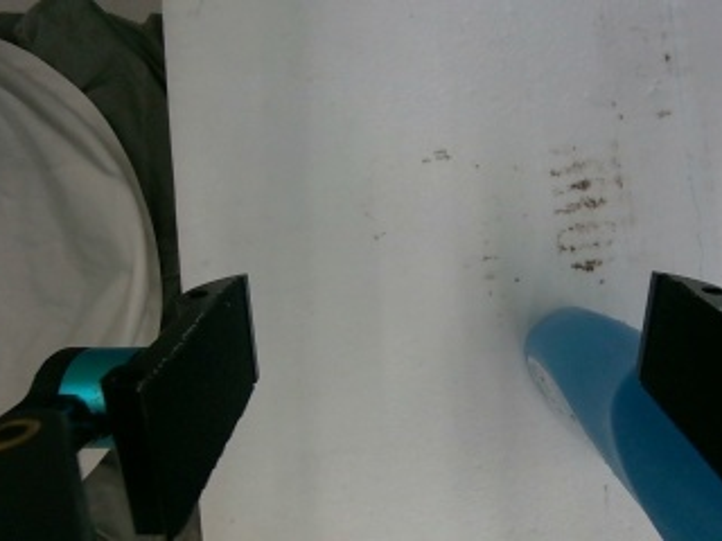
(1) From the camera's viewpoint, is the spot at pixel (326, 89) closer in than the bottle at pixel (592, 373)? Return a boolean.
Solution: false
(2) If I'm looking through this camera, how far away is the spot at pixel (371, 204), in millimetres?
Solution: It's 290 millimetres away.
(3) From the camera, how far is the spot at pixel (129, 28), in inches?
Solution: The camera is 14.5 inches from the spot at pixel (129, 28).
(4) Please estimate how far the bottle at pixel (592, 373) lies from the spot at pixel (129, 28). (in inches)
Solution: They're about 15.2 inches apart.
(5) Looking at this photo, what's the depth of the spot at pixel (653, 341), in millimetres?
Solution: The depth is 96 millimetres.
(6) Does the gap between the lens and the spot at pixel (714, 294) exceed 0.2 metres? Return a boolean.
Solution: false
